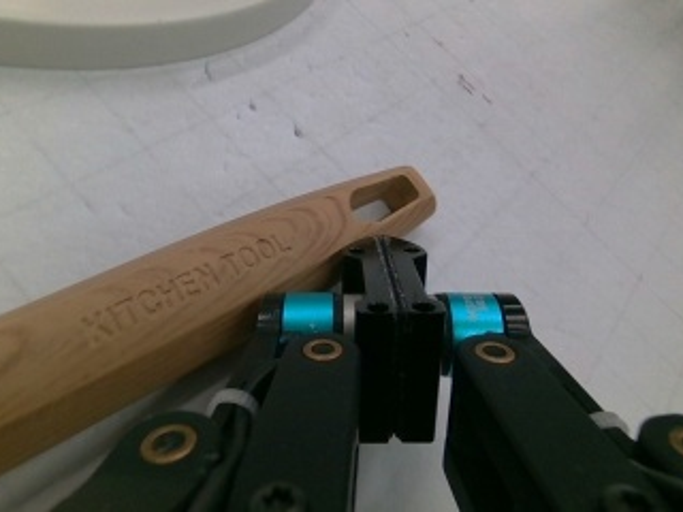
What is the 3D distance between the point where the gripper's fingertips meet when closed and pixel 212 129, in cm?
6.0

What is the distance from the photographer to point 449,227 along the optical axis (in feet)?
0.441

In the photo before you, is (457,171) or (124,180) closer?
(124,180)

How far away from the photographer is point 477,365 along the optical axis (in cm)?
6.4

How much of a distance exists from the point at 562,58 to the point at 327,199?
0.539 ft

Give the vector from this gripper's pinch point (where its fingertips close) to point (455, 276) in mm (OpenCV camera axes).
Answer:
(23, -2, 13)

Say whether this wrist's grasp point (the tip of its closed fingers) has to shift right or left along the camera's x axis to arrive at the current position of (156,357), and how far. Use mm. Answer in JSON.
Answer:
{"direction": "left", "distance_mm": 37}

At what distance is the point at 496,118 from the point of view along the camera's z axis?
0.167 metres

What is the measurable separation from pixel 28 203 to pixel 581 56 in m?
0.224

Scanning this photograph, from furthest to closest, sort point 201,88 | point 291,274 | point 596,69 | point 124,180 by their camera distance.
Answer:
point 596,69 > point 201,88 > point 124,180 > point 291,274

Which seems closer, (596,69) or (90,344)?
(90,344)

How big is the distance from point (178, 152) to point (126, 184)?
0.051ft

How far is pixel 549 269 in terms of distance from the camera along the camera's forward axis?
0.140 m

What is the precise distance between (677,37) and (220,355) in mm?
308

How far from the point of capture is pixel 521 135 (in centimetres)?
16.7

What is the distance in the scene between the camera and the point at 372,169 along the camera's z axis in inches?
5.30

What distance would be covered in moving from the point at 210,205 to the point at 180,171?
0.012 meters

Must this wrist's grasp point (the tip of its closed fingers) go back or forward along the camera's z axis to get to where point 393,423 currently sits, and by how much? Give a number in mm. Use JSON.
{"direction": "back", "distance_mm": 36}

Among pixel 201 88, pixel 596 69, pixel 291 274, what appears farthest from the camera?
pixel 596 69

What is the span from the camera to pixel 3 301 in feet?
0.285

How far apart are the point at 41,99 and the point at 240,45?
0.058 meters

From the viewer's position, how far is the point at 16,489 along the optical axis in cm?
7.2

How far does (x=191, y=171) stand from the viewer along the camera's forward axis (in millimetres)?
114

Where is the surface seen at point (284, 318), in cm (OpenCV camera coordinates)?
(-1.0, 1.1, 7.8)

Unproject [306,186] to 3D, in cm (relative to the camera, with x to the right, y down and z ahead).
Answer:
(-0.9, -1.8, 12.4)

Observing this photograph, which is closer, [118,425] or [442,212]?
[118,425]

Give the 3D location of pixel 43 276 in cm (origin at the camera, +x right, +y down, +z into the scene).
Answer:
(-6.0, 0.4, 9.1)
